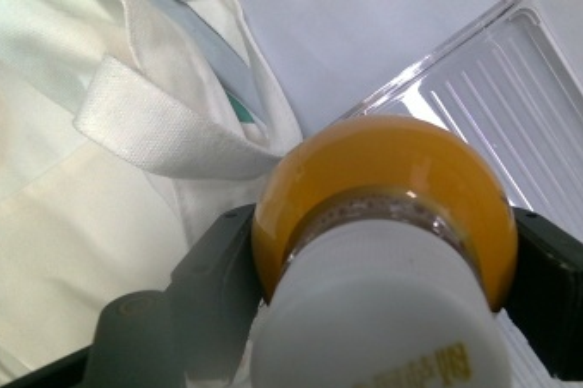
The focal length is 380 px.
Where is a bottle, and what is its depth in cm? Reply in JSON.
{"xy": [384, 236], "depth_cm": 6.3}
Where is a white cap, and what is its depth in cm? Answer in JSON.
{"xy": [379, 340], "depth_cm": 5.5}
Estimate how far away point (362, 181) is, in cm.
7.8
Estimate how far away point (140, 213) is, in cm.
23.7
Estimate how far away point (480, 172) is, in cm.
8.4
